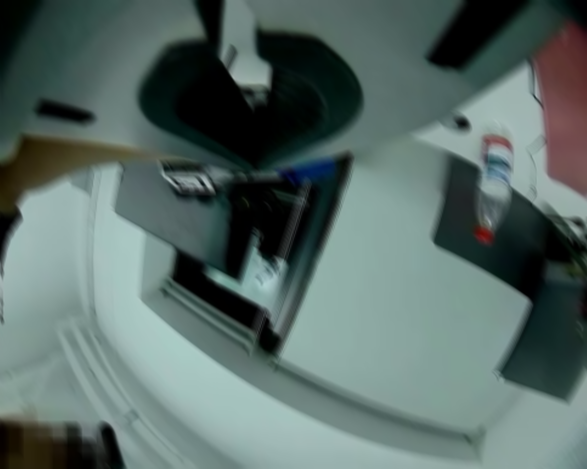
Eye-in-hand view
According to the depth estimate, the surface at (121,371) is 94 cm from the camera.
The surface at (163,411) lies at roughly 85 cm from the camera.
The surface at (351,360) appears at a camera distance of 64 cm.
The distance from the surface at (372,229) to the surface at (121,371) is 230 cm.
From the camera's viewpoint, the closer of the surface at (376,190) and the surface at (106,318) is the surface at (376,190).
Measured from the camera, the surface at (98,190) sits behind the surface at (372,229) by 38 cm.
